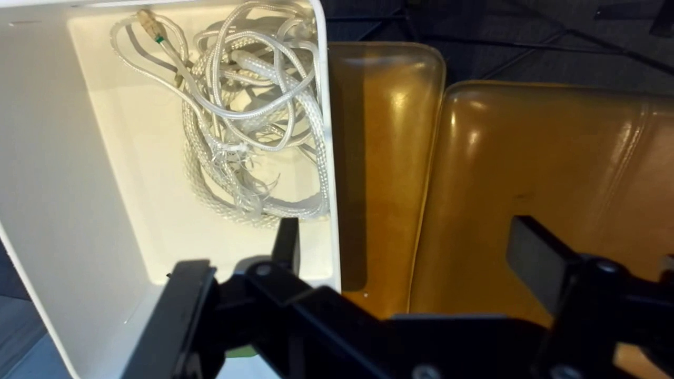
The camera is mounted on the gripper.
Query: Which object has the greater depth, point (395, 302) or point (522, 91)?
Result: point (395, 302)
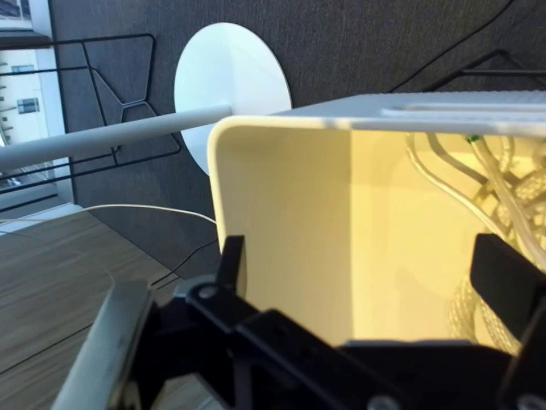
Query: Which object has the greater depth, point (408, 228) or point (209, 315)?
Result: point (408, 228)
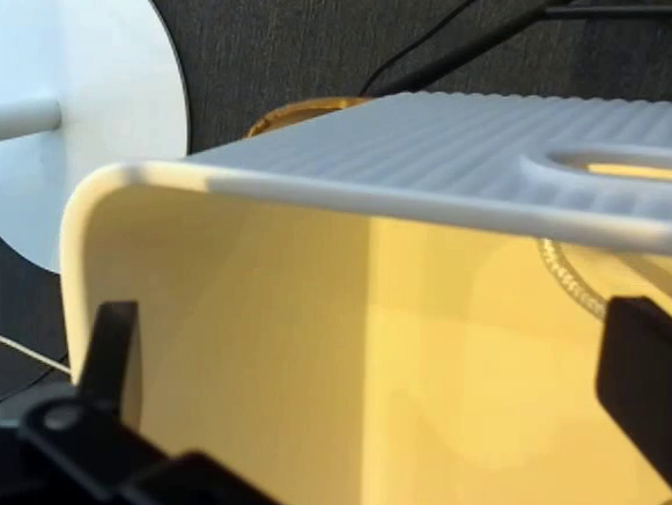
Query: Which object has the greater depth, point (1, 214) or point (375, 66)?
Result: point (1, 214)
